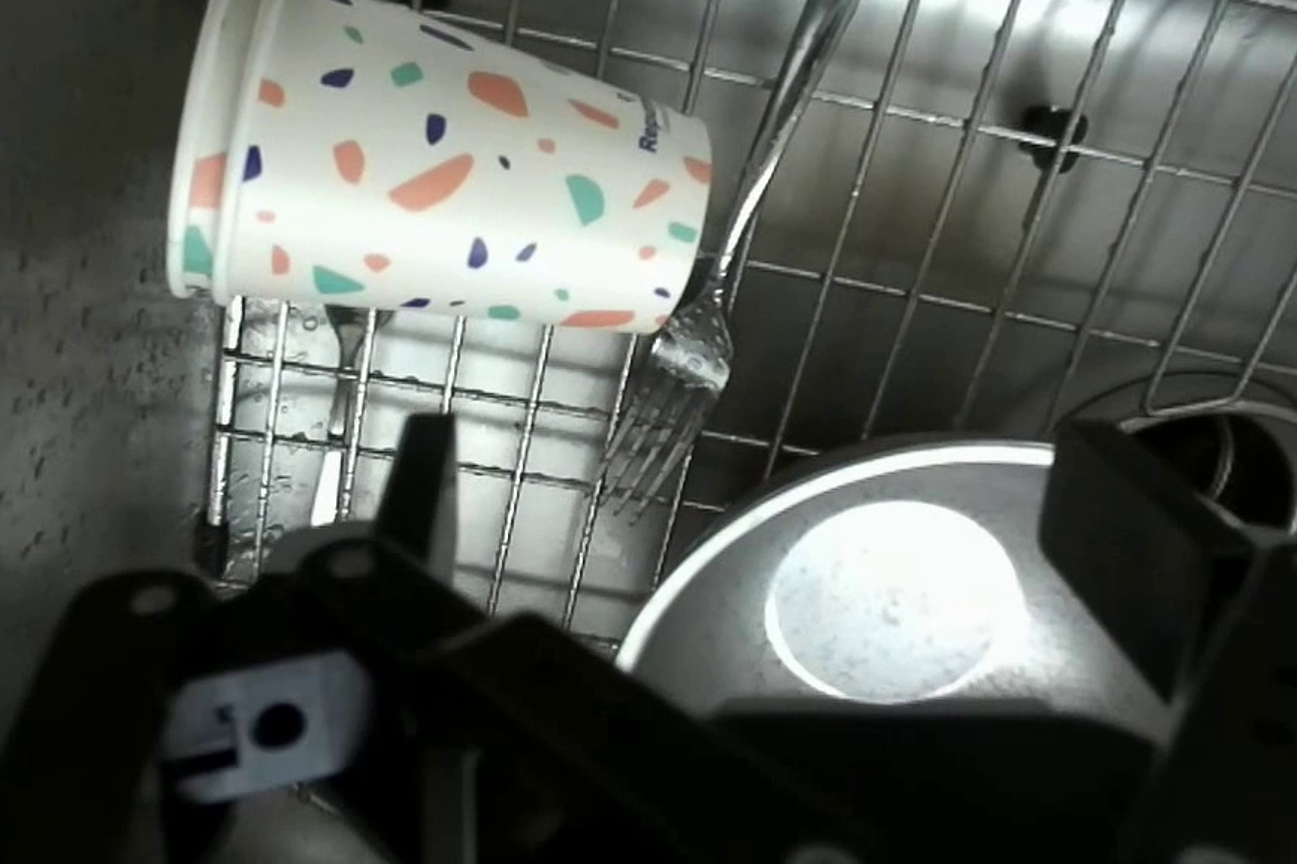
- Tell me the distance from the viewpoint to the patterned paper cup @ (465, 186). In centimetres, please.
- Its depth is about 24.7 cm.
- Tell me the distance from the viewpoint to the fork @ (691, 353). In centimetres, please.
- Its depth is about 34.1 cm.
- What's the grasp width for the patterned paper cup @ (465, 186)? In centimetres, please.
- Around 6.5 cm across.
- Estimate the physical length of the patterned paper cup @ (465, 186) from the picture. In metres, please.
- That's around 0.111 m.
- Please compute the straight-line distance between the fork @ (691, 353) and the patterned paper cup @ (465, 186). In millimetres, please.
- That's roughly 120 mm.
